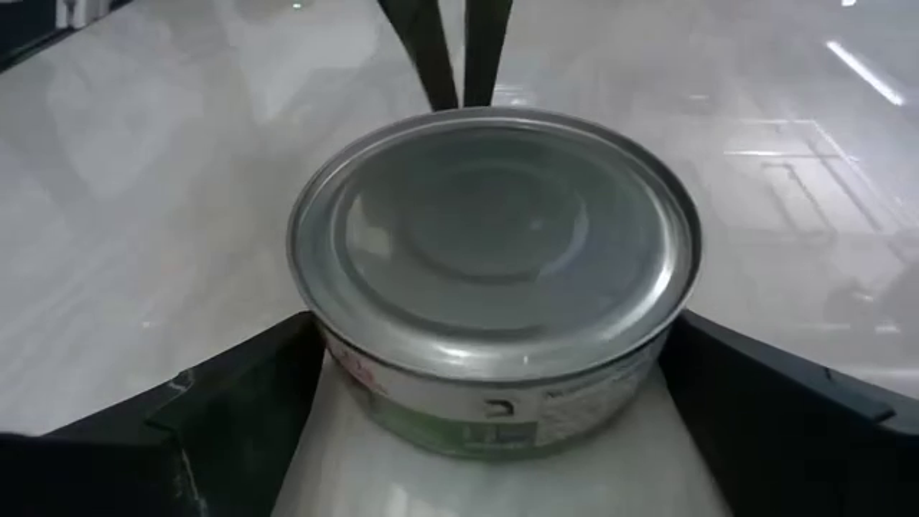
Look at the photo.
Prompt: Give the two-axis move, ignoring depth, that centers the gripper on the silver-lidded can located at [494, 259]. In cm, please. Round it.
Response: 0 to the left, 2 up

